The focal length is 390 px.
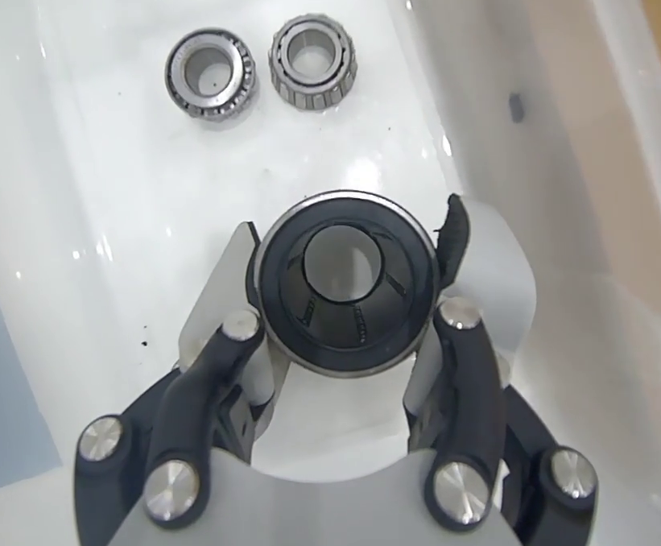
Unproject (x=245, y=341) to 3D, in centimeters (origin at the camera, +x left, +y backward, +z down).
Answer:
(1.9, -8.7, 1.5)

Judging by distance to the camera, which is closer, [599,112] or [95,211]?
[599,112]

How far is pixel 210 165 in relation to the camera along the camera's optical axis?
0.557 feet

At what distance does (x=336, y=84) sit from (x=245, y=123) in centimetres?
4.5

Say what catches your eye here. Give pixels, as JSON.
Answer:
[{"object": "black ring", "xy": [316, 321]}, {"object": "clear tub", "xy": [638, 155]}]

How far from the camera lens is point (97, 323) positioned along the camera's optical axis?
0.595 feet

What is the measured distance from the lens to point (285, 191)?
0.170m

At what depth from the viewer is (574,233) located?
108 millimetres

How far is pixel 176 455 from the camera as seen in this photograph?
0.067 metres

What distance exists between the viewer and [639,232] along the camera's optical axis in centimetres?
8.3

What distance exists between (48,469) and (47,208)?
0.415 ft

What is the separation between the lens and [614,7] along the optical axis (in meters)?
0.068

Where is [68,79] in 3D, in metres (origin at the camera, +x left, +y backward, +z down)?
(0.124, -0.167, -0.090)

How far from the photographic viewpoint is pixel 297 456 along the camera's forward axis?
18.6 cm

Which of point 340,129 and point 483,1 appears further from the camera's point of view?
point 340,129

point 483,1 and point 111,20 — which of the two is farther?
point 111,20

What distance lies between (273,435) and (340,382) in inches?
1.56

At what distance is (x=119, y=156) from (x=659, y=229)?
0.197m
